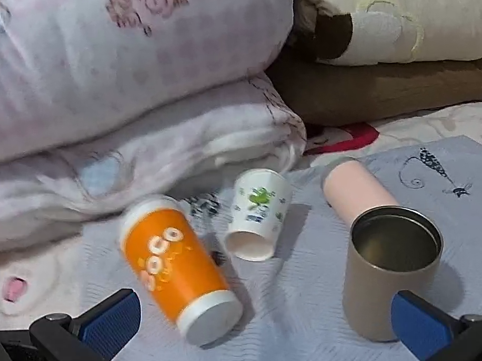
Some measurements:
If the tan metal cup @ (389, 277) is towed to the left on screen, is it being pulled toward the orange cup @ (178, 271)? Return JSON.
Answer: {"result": "yes"}
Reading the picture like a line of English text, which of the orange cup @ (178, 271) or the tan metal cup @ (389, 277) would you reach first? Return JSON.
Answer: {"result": "the orange cup"}
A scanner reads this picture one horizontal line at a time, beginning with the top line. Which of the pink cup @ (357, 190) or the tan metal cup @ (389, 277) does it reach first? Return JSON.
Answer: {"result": "the pink cup"}
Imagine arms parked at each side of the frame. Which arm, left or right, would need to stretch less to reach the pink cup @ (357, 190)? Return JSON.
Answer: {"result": "right"}
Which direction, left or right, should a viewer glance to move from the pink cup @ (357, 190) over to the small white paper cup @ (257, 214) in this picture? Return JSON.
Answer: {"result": "left"}
